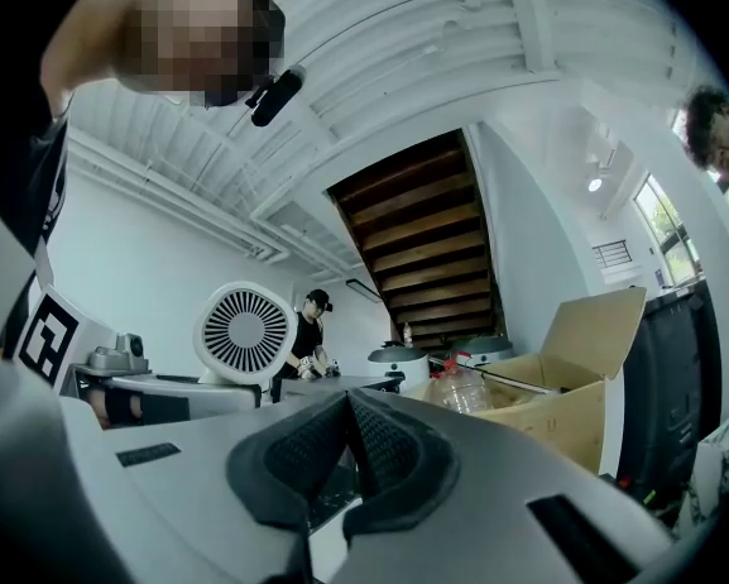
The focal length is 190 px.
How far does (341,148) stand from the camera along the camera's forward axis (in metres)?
1.172

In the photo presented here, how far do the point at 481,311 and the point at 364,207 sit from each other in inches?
68.23

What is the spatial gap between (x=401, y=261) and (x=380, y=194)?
2.273 ft

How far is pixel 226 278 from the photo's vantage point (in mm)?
1897

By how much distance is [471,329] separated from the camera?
2.153m

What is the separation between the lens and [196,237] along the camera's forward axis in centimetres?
164.0

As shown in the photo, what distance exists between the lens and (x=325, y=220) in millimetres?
1869

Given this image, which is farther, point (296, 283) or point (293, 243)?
point (296, 283)

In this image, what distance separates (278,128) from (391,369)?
82.18 inches

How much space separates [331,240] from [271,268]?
0.936 meters

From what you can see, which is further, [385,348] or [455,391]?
[385,348]

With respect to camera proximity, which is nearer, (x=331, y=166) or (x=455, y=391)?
(x=455, y=391)

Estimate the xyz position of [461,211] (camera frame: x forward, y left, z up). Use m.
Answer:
(1.525, -0.863, 0.706)

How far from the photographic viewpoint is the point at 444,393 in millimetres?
726

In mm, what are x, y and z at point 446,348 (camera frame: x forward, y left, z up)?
(2242, -1032, -698)

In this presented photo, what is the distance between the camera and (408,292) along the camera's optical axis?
7.459 ft

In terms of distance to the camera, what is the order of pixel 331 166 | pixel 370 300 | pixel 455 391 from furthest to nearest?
pixel 370 300, pixel 331 166, pixel 455 391

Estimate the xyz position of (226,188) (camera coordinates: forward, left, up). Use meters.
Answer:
(1.555, 1.414, 1.084)

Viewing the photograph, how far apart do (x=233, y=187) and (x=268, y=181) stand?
41.7 centimetres

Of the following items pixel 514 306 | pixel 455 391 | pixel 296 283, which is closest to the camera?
pixel 455 391

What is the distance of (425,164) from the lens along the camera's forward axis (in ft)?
4.354

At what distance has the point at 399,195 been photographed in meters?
1.613

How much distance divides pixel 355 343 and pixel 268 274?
201.2 cm
